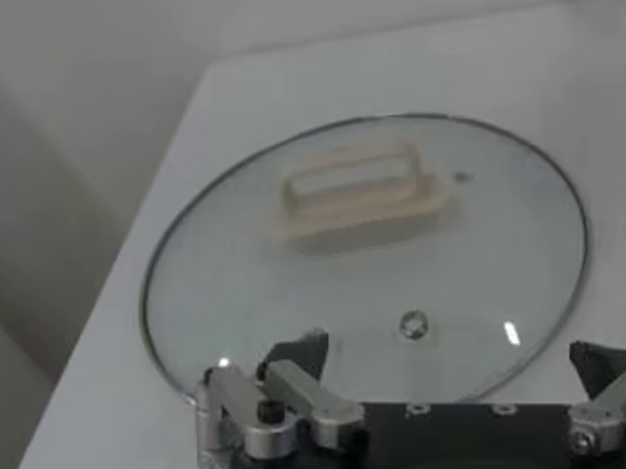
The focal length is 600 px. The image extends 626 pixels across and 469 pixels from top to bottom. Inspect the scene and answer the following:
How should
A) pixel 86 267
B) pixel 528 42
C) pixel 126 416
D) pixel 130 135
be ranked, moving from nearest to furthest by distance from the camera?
1. pixel 126 416
2. pixel 528 42
3. pixel 130 135
4. pixel 86 267

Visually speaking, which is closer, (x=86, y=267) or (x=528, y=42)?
(x=528, y=42)

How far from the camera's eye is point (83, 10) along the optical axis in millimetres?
626

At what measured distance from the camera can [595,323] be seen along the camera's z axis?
0.29 metres

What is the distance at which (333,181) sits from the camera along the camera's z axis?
0.35 m

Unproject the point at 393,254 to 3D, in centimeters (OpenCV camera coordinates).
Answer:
(4.9, 1.2, 36.2)

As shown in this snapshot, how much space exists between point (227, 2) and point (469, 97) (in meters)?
0.28

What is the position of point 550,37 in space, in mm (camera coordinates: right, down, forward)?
(223, -186, 530)

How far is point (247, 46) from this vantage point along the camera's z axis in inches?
25.28

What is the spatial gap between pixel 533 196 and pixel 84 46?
1.623ft

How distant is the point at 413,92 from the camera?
51.0cm

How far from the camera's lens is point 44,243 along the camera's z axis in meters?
0.83

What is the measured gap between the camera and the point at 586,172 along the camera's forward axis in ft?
1.25

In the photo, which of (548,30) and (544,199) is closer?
(544,199)

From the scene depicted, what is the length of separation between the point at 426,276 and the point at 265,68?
1.142ft

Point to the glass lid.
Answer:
[362, 254]

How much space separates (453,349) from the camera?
301mm

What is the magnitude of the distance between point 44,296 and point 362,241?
655mm
